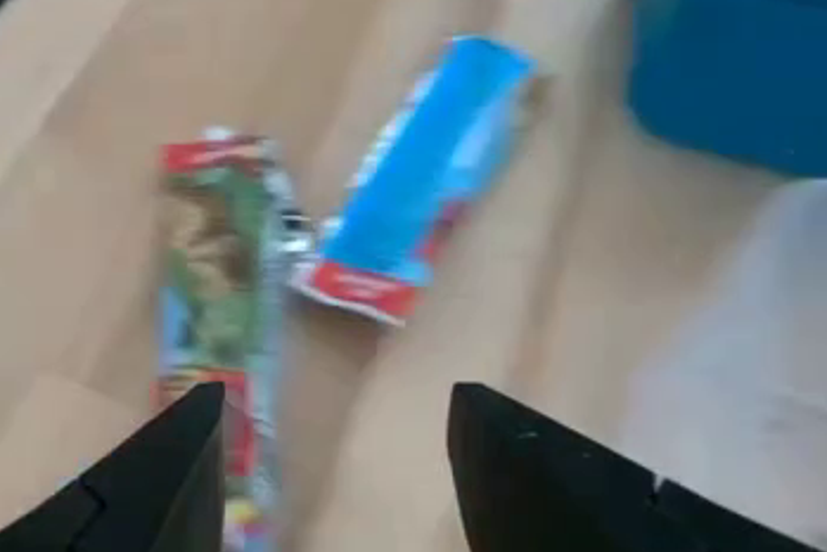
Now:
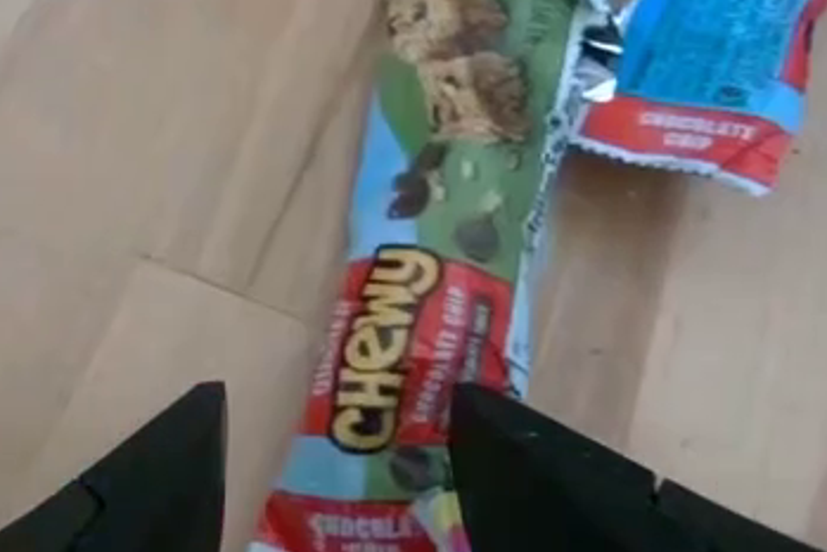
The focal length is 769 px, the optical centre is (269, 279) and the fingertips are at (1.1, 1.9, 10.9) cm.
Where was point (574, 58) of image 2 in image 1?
[276, 229]
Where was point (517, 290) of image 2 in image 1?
[253, 383]
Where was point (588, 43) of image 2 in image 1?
[286, 218]
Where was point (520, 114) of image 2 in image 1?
[245, 272]
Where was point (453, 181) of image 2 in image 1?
[210, 320]
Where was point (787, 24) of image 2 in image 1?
[428, 221]
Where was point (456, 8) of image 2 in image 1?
[205, 210]
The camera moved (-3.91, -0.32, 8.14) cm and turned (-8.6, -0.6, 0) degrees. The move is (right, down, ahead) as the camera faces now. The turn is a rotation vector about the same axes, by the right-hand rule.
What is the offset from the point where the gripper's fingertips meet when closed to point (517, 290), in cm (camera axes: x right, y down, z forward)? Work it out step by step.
Match in image 1: (253, 383)
Lens distortion: small
With the camera's turn undone = (253, 383) rotated by (8.6, 0.6, 0) degrees = (261, 267)
Disparity in x = 261 - 517 = -256 px
Pixels from centre = 261 - 269 = -8 px
Depth = (focal length · move right - pixels from centre · move ahead) / disparity = (769 · (-3.91) - (-8) · 8.14) / (-256) = (-3006.79 - (-65.12)) / (-256) = -2941.67 / (-256) = 11.5 cm
Right of the camera = (x - centre x) · depth / focal length = (517 - 269) · 11.5 / 769 = 3.7 cm
Down from the camera = (y - centre y) · depth / focal length = (290 - 279) · 11.5 / 769 = 0.2 cm
Offset = (right, down, depth) - fingertips = (3.7, 0.2, 11.5) - (1.1, 1.9, 10.9) = (2.6, -1.7, 0.6) cm
Between the fingers? maybe
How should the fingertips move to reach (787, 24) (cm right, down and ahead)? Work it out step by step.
Match in image 1: (428, 221)
Lens distortion: small
With the camera's turn undone = (428, 221) rotated by (8.6, 0.6, 0) degrees = (440, 102)
Disparity in x = 440 - 787 = -347 px
Pixels from centre = 440 - 269 = 171 px
Depth = (focal length · move right - pixels from centre · move ahead) / disparity = (769 · (-3.91) - 171 · 8.14) / (-347) = (-3006.79 - 1391.94) / (-347) = -4398.73 / (-347) = 12.7 cm
Right of the camera ≈ 8.7 cm
Down from the camera ≈ -4.3 cm
Offset = (right, down, depth) - fingertips = (8.7, -4.3, 12.7) - (1.1, 1.9, 10.9) = (7.6, -6.2, 1.8) cm
Between the fingers? no
